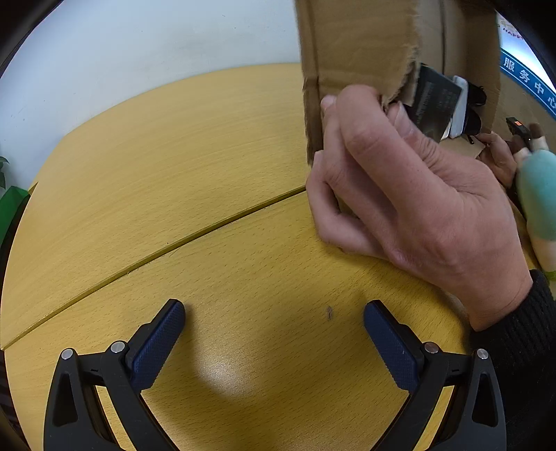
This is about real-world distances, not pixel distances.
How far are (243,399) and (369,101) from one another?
160 millimetres

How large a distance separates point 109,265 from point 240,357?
0.433ft

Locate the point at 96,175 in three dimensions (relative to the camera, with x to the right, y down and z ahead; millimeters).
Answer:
(-266, -96, 225)

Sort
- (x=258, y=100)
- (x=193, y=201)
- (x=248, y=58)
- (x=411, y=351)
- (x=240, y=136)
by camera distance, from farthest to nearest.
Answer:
(x=248, y=58)
(x=258, y=100)
(x=240, y=136)
(x=193, y=201)
(x=411, y=351)

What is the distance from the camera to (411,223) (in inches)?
2.97

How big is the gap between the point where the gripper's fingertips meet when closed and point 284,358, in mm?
40

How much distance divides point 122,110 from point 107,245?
0.574 metres

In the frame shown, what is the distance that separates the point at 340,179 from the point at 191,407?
147 mm

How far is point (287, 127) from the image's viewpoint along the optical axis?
0.264 meters

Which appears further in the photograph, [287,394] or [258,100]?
[258,100]

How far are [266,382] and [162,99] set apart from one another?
2.083ft

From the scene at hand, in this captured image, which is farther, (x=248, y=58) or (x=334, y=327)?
(x=248, y=58)

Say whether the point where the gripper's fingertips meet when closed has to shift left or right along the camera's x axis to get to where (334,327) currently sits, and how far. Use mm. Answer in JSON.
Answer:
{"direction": "right", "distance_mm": 36}

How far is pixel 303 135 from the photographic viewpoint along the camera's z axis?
0.249 metres

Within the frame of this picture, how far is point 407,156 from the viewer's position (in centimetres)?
6.5

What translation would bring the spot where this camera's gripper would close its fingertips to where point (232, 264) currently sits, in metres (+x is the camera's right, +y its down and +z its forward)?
(-0.028, -0.018, 0.013)

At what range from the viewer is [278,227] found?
6.37 inches

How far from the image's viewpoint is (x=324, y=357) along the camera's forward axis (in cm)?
10.7

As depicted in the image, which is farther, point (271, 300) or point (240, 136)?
point (240, 136)

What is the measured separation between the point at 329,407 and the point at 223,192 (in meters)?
0.183

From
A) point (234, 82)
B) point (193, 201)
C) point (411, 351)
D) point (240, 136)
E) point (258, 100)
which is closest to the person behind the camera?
point (411, 351)

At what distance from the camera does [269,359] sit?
0.351ft

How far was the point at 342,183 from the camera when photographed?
0.096m

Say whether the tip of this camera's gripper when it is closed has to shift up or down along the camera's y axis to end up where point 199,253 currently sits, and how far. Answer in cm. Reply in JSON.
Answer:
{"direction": "up", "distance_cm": 2.4}

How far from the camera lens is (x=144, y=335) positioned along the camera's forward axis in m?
0.074

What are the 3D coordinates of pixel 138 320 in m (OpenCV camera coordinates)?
(-0.093, 0.055, 0.116)

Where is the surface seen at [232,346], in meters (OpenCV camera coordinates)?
(-0.025, 0.062, 0.111)
